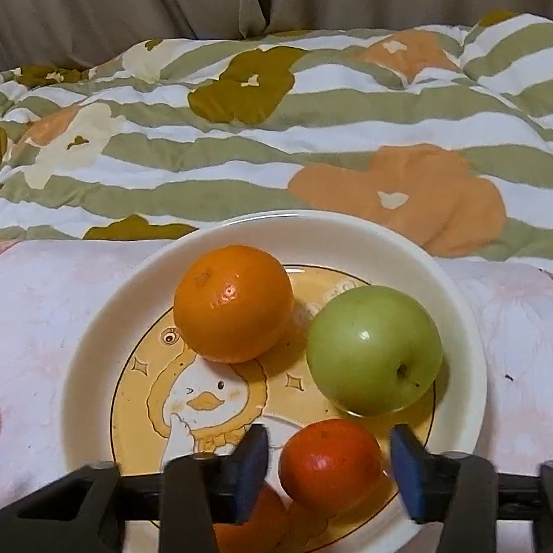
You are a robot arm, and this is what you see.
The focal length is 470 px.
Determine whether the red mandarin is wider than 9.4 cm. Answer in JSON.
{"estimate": false}

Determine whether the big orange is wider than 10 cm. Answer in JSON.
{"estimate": false}

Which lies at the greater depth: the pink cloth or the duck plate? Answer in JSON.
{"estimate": "pink cloth"}

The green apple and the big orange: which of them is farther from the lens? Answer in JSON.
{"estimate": "big orange"}

